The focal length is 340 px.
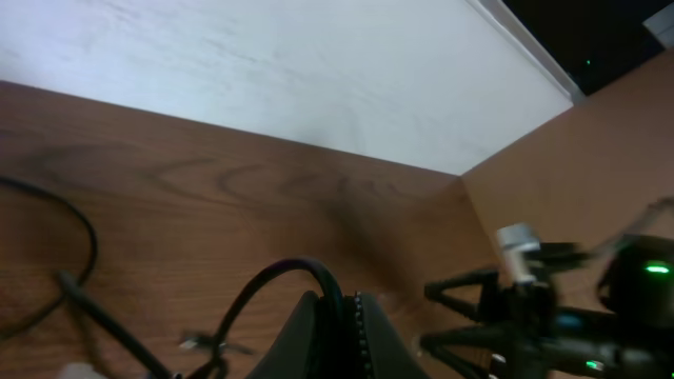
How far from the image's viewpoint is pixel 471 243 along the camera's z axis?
0.91m

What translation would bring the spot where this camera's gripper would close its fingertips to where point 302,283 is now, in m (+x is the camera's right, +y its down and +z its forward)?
(-0.053, 0.103, 0.403)

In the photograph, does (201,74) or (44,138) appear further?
(201,74)

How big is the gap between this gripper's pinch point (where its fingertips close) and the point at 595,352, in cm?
29.2

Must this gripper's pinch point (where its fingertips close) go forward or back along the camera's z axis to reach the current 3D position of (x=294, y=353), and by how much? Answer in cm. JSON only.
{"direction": "back", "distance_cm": 3.3}

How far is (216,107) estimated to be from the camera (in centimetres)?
50.5

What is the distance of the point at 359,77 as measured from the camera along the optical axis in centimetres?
53.9

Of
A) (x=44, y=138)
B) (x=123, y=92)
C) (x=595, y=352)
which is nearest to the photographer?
(x=595, y=352)

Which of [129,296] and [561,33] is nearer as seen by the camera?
[129,296]

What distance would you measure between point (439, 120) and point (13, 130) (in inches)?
26.85

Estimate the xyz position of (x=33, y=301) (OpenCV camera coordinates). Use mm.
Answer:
(-273, 99, 301)

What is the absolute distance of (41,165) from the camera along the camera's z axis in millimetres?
356

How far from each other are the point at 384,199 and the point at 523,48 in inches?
15.35

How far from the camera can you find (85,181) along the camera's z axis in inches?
14.83

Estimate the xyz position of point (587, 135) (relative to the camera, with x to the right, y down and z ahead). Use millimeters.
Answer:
(610, -135, 836)

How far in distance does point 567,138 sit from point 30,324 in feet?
3.46

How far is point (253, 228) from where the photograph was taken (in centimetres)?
49.0

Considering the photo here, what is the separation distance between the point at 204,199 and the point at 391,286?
1.171 ft

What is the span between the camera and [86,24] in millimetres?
346

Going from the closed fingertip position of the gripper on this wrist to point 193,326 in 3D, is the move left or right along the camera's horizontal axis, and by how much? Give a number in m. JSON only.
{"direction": "left", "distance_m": 0.161}

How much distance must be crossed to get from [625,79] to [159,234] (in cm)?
101.1

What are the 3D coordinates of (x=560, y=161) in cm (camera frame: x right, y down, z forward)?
(56.8, -7.3, 87.2)

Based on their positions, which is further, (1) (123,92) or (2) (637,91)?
(2) (637,91)

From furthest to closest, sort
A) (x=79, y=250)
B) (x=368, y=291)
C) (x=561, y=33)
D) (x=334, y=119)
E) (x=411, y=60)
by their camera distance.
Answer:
(x=561, y=33), (x=334, y=119), (x=368, y=291), (x=411, y=60), (x=79, y=250)

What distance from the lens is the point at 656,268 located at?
0.26 m

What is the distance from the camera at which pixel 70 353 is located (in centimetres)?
30.0

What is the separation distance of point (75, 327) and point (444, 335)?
1.092 ft
